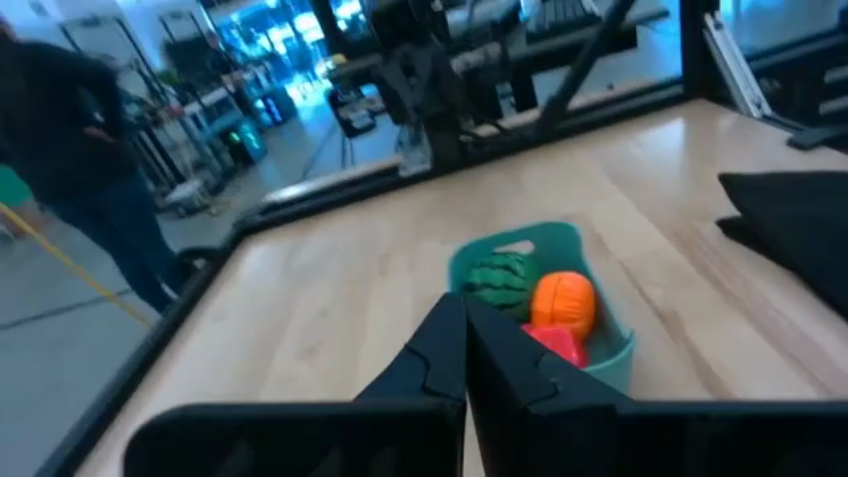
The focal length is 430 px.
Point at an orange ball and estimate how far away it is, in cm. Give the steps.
Location: (563, 296)
Endpoints: (534, 292), (593, 311)
Size in pixels = √((593 - 534)² + (311 - 292)²) = 62 px
Physical size ≈ 3.9 cm
Distance = focal length · physical size / size in pixels = 430 · 3.9 / 62 = 27.0 cm
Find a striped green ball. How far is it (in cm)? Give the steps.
Location: (505, 276)
Endpoints: (476, 262), (532, 293)
Size in pixels = √((532 - 476)² + (293 - 262)²) = 64 px
Physical size ≈ 4.8 cm
Distance = focal length · physical size / size in pixels = 430 · 4.8 / 64 = 32.2 cm
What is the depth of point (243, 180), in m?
4.081
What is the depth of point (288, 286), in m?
0.521
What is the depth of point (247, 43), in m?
4.115
